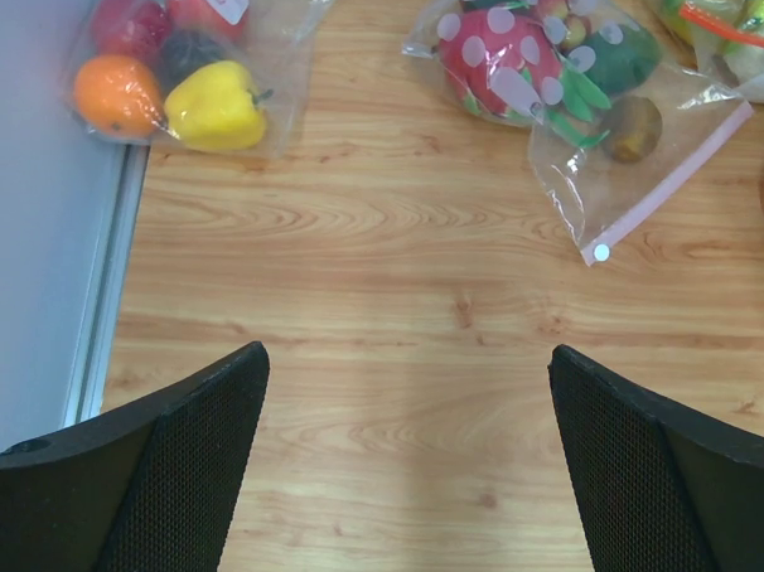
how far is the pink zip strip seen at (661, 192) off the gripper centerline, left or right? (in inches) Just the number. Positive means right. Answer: +9.4
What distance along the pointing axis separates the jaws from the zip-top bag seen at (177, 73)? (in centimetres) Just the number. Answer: 36.1
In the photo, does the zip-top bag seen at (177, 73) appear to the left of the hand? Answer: Yep.
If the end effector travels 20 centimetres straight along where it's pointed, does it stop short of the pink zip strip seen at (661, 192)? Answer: Yep.
